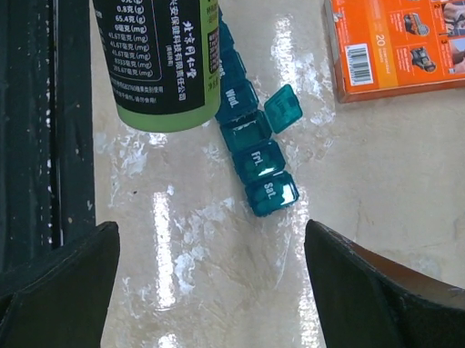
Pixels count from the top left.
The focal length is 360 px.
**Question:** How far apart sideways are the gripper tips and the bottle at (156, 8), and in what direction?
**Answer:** Left by 0.7 inches.

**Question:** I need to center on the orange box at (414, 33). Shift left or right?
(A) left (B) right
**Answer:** (B)

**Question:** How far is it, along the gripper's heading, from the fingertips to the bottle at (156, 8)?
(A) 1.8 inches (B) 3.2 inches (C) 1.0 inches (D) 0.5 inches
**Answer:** (A)

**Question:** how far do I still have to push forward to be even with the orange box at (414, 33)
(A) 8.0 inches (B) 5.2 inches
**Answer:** (A)

